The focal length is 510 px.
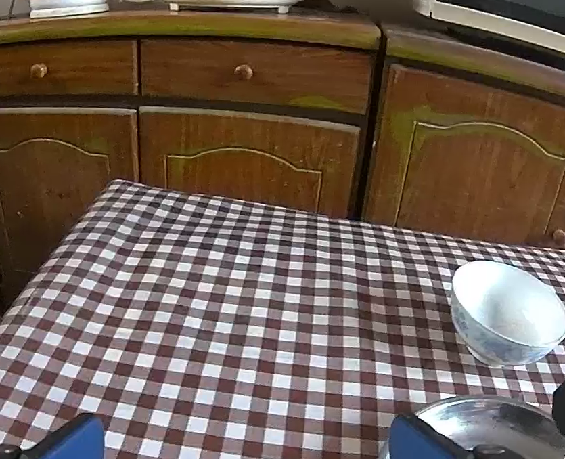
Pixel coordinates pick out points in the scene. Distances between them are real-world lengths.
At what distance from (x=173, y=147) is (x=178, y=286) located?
1.230 feet

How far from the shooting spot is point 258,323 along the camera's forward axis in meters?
0.488

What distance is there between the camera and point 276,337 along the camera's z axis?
47.4cm

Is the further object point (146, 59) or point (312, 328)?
point (146, 59)

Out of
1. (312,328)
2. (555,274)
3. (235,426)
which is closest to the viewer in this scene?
(235,426)

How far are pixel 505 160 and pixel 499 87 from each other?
0.119 meters

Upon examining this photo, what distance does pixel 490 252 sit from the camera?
67.1cm

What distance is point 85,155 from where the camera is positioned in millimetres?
853

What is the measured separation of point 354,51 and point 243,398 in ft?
1.786

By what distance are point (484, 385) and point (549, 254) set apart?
360 millimetres

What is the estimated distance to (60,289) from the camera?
19.25 inches

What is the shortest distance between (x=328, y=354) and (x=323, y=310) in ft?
0.215

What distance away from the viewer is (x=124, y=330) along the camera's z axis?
458 mm

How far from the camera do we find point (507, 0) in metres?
0.707

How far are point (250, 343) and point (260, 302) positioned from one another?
63 mm

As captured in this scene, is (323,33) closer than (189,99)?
Yes

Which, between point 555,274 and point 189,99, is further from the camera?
point 189,99

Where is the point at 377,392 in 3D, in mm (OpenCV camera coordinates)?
(86, 141, 422)

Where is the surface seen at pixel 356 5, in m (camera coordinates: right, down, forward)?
(0.182, -0.539, 1.116)

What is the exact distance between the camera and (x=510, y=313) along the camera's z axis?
0.502m

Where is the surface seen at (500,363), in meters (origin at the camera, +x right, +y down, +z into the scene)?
(0.210, 0.121, 0.437)

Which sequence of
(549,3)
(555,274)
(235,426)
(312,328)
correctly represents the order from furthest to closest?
(549,3) > (555,274) > (312,328) > (235,426)

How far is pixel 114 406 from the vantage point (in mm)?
378
